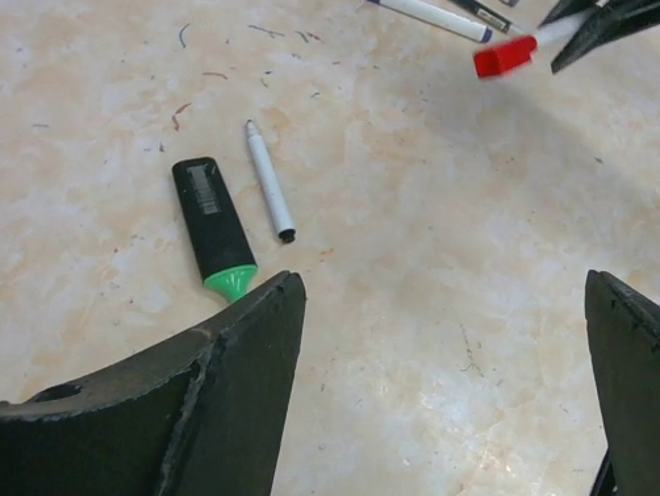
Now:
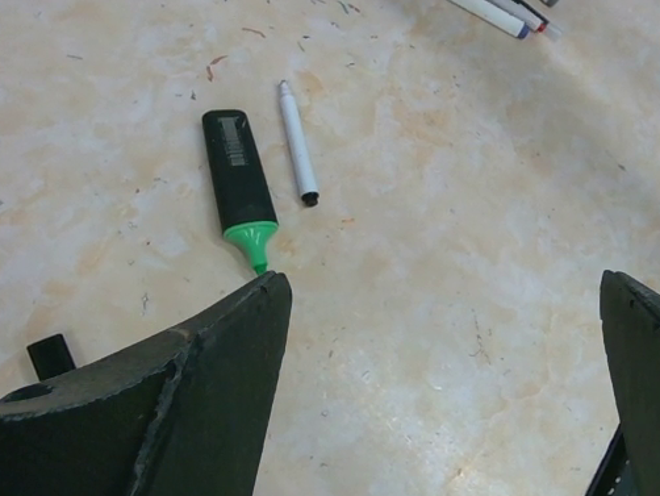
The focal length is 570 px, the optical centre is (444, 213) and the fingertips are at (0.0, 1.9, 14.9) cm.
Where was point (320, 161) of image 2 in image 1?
[294, 196]
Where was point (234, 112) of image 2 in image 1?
[203, 159]
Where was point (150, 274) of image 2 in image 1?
[135, 332]
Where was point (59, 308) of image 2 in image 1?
[50, 378]
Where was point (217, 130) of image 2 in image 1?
[187, 181]
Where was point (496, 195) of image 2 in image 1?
[473, 205]
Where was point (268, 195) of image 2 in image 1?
[245, 238]
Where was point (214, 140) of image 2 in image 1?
[186, 190]
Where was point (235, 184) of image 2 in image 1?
[210, 232]
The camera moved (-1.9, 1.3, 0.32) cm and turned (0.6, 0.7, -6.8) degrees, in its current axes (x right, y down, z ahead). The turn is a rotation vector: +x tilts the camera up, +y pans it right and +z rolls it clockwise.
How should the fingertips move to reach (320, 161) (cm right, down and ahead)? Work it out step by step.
Match in image 1: (294, 196)
Lens distortion: small
Without the rotation = (294, 196) rotated by (-0.6, -0.7, 6.8) degrees = (289, 184)
Shift in x = 289 - 320 = -31 px
Pixels from centre = 289 - 444 = -155 px
Depth = (focal length × move right - pixels from centre × move ahead) / shift = (570 × (-1.9) - (-155) × 0.32) / (-31) = (-1083 - (-49.6)) / (-31) = -1033.4 / (-31) = 33.3 cm
Right of the camera = (x - centre x) × depth / focal length = (320 - 444) × 33.3 / 570 = -7.2 cm
Down from the camera = (y - centre y) × depth / focal length = (161 - 213) × 33.3 / 570 = -3.0 cm
Offset = (right, down, depth) - fingertips = (-7.2, -3.0, 33.3) - (0.0, 1.9, 14.9) = (-7.2, -4.9, 18.4) cm
Between the fingers? no
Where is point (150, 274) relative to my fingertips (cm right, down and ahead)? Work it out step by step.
Match in image 1: (135, 332)
Lens distortion: small
Without the rotation = (135, 332) rotated by (-0.6, -0.7, 6.8) degrees = (113, 301)
Shift in x = 113 - 150 = -37 px
Pixels from centre = 113 - 444 = -331 px
Depth = (focal length × move right - pixels from centre × move ahead) / shift = (570 × (-1.9) - (-331) × 0.32) / (-37) = (-1083 - (-105.92)) / (-37) = -977.08 / (-37) = 26.4 cm
Right of the camera = (x - centre x) × depth / focal length = (150 - 444) × 26.4 / 570 = -13.6 cm
Down from the camera = (y - centre y) × depth / focal length = (274 - 213) × 26.4 / 570 = 2.8 cm
Offset = (right, down, depth) - fingertips = (-13.6, 2.8, 26.4) - (0.0, 1.9, 14.9) = (-13.6, 0.9, 11.5) cm
Between the fingers? no
